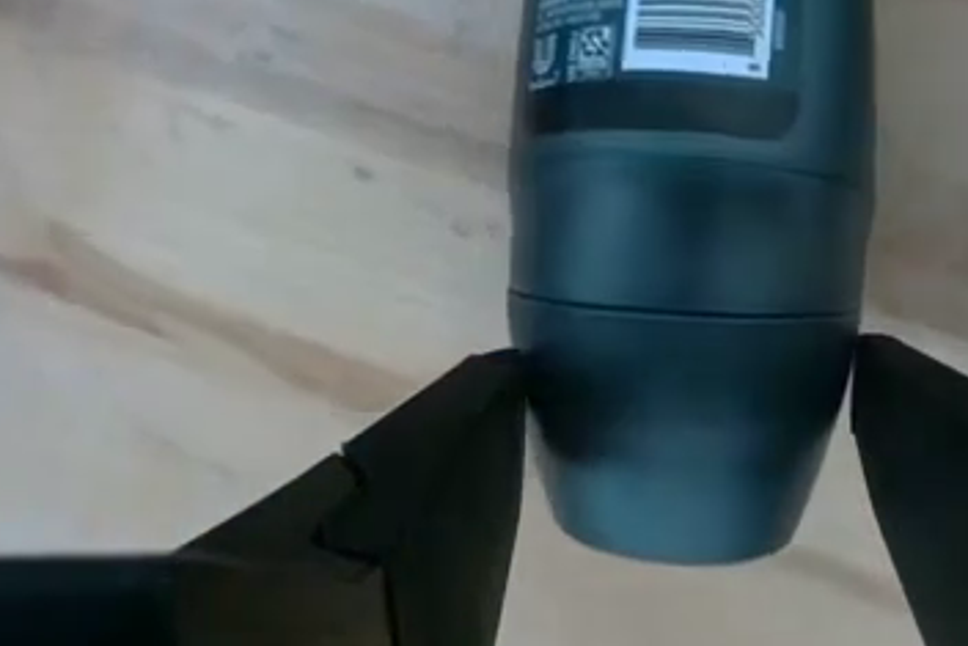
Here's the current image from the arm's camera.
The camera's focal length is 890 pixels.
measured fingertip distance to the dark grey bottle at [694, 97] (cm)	3.4
